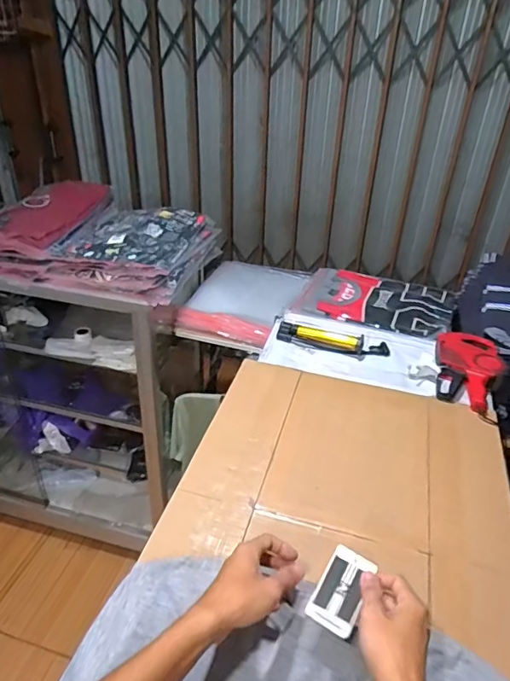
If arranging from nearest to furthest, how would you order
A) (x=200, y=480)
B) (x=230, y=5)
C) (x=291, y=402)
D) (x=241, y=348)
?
1. (x=200, y=480)
2. (x=291, y=402)
3. (x=241, y=348)
4. (x=230, y=5)

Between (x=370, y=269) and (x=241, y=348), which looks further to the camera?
(x=370, y=269)

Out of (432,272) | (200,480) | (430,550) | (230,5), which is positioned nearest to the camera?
(430,550)

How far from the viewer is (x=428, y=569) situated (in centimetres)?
66.1

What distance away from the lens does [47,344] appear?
4.488 feet

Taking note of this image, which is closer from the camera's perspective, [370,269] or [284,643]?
[284,643]

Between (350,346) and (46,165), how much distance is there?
2.13m

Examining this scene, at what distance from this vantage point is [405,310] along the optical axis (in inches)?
48.92

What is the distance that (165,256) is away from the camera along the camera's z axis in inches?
45.85

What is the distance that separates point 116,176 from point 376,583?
2.31 metres

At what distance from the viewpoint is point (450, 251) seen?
2125 mm

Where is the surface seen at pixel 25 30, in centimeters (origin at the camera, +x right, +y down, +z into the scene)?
(-98.8, -133.3, 211.1)

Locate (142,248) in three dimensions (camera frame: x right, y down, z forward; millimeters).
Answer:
(-264, -216, 1158)

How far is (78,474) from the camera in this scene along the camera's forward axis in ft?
5.93

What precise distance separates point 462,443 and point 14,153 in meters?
2.52

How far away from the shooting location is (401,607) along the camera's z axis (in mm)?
505

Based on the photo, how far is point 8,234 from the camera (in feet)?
3.78

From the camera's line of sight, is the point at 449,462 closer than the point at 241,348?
Yes

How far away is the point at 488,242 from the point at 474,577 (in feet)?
5.61

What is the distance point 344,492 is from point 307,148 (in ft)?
5.51

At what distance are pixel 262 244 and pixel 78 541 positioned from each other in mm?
1469

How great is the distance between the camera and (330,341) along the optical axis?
43.33 inches

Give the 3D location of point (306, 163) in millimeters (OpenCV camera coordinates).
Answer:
(221, -759, 2106)
